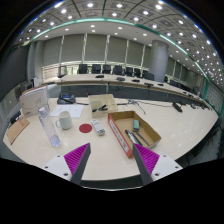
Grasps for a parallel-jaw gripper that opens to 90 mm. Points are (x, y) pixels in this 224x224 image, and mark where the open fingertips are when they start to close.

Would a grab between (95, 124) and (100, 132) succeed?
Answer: No

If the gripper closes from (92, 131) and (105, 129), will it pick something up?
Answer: Yes

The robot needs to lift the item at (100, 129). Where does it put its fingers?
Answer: [[92, 130], [103, 126]]

